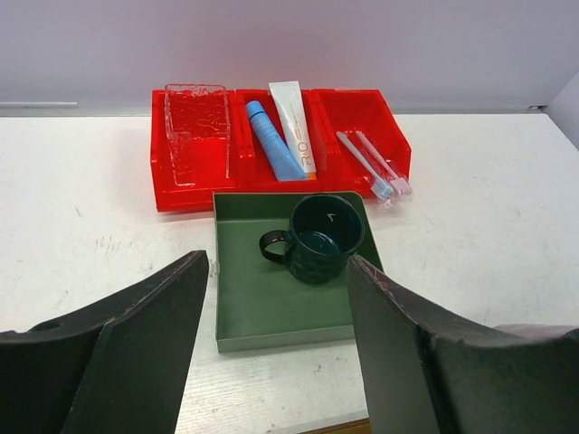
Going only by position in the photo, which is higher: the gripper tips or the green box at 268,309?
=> the gripper tips
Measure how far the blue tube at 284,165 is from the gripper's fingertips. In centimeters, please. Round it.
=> 38 cm
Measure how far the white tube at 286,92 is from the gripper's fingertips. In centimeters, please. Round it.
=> 45 cm
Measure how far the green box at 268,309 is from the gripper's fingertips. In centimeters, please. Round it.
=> 30 cm
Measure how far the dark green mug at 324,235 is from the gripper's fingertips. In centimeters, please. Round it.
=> 34 cm
